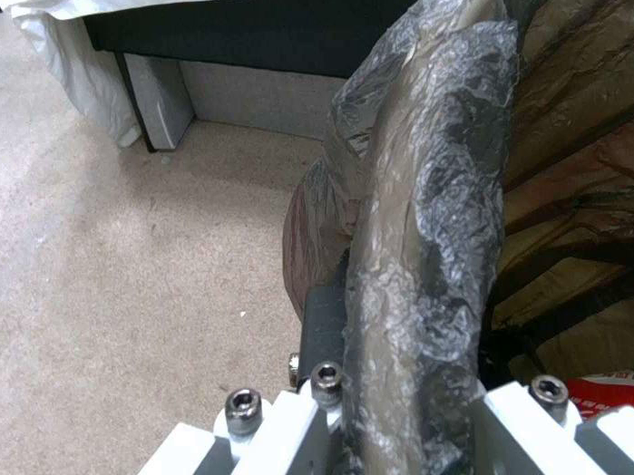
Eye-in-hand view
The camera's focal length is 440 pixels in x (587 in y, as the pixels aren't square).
The spot at pixel (261, 181) is more remote from the camera than the spot at pixel (544, 413) by 75.6cm.
Judging by eye, the spot at pixel (124, 281) is 73.1cm from the camera.
The spot at pixel (92, 139) is at a depth of 96.5cm.
The distance between the lens and the spot at pixel (82, 458) is 56.7cm.
The depth of the spot at pixel (315, 131) is 88.4cm.
In this image, the depth of the spot at pixel (307, 424) is roughly 8.8cm.
